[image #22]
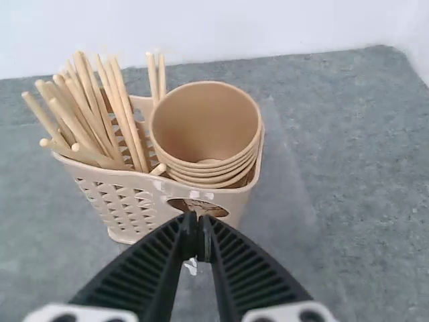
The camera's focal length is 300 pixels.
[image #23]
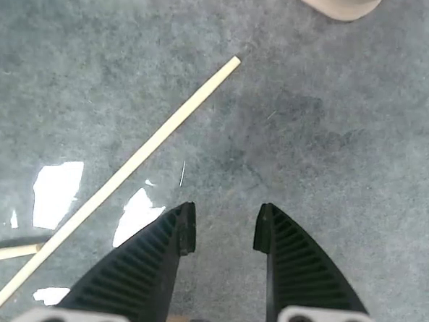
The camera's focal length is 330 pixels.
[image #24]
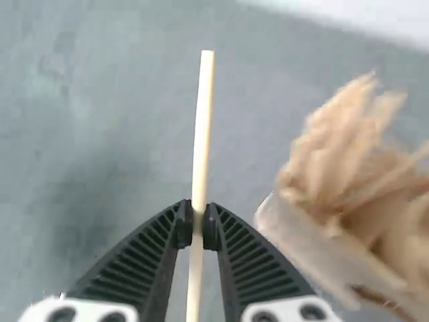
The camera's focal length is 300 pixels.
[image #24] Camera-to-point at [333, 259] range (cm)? around 23.1 cm
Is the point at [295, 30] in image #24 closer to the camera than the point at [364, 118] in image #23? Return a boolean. false
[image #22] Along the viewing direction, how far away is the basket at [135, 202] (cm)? around 25.0 cm
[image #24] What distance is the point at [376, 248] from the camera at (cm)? around 19.9 cm
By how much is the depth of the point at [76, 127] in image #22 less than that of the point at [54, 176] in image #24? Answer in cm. 15.2 cm
